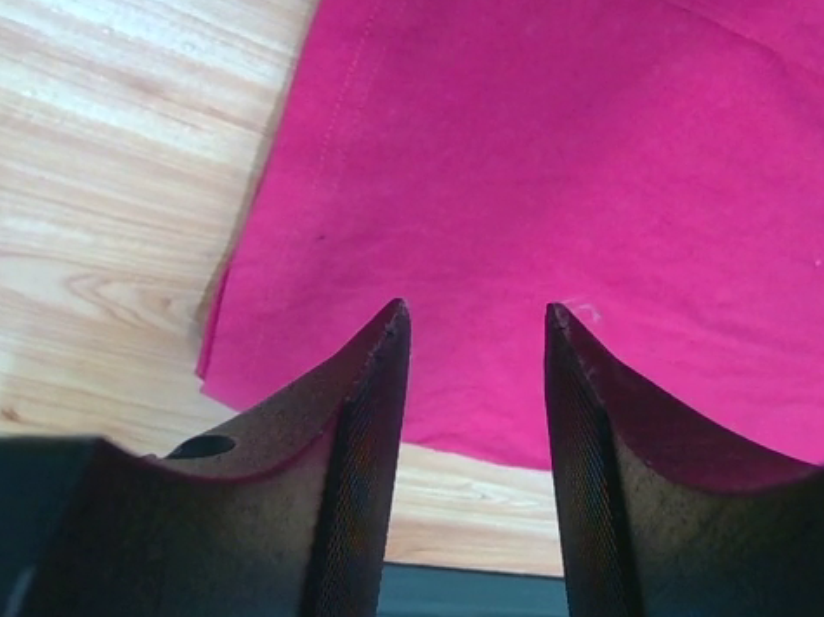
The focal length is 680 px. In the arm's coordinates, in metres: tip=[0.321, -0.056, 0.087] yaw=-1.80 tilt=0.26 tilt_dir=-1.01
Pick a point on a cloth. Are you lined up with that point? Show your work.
Cloth: pixel (670, 71)
Going straight down, the gripper lands at: (431, 136)
Offset right in the picture ≈ 0.073 m
Offset up in the picture ≈ 0.016 m
Picture right, in the arm's axes = (cos(yaw), sin(yaw)) = (cos(-1.80), sin(-1.80)) = (-0.227, -0.974)
Picture up, in the arm's axes = (-sin(yaw), cos(yaw)) = (0.974, -0.227)
Move = offset right × picture right + offset up × picture up = 0.073 × (-0.227, -0.974) + 0.016 × (0.974, -0.227) = (-0.001, -0.075) m
New position = tip + move = (0.321, -0.056) + (-0.001, -0.075) = (0.320, -0.131) m
Length of the move = √((-0.001)² + (-0.075)²) = 0.075 m
Lined up (within 0.02 m)? 0.075 ≥ 0.02, so no
